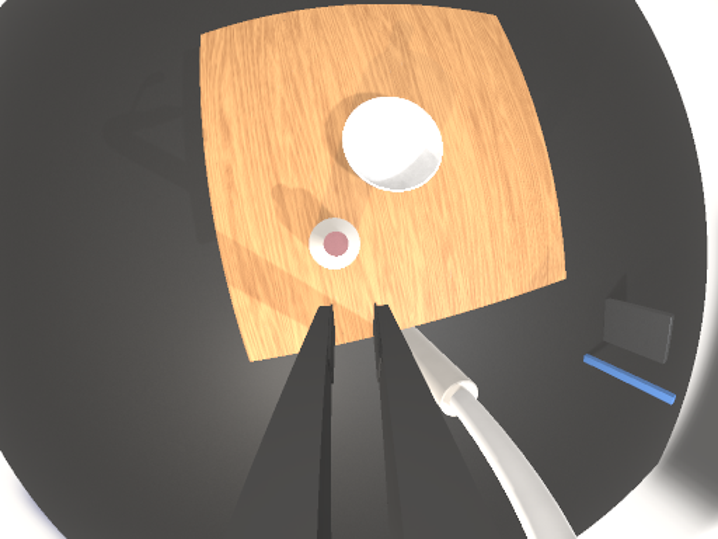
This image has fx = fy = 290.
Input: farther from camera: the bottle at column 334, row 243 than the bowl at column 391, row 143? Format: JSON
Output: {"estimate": false}
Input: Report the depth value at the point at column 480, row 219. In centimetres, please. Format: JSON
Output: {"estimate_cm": 52.6}
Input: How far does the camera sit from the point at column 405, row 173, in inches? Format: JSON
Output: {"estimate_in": 19.3}
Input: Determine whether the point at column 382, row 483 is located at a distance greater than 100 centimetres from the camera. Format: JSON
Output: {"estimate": true}
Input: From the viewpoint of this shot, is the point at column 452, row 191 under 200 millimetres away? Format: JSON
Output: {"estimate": false}
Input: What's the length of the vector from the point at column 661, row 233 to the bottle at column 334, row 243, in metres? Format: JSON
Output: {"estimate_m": 2.753}
